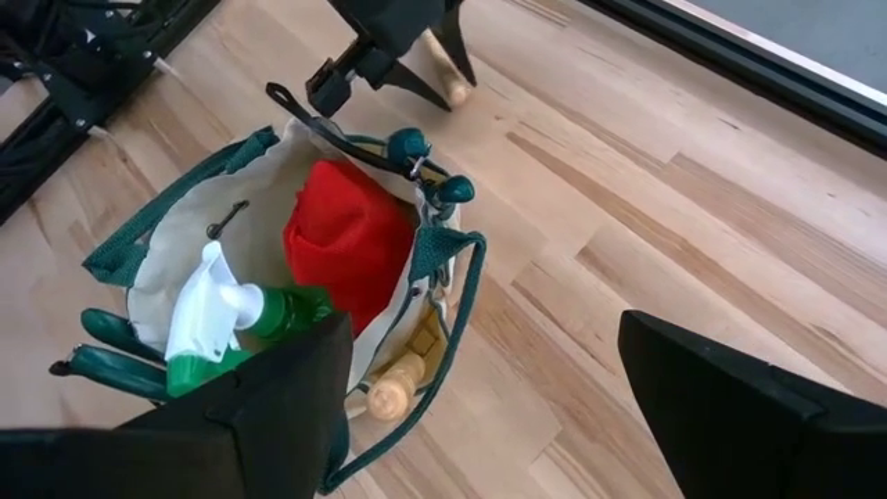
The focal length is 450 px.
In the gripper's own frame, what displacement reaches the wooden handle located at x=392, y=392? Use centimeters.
Shift 3.4 cm to the left, 5.6 cm down and 4.5 cm forward.
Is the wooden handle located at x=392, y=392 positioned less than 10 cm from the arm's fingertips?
yep
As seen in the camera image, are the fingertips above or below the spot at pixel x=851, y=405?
In the camera image, the fingertips are above the spot at pixel x=851, y=405.
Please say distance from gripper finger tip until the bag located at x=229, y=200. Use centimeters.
It's 23.8 cm.
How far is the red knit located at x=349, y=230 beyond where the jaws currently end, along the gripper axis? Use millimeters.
That'd be 110 mm.
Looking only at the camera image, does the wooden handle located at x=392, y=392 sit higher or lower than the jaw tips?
In the camera image, the wooden handle located at x=392, y=392 appears lower than the jaw tips.
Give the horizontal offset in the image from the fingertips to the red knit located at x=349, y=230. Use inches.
Around 2.4 in to the left.
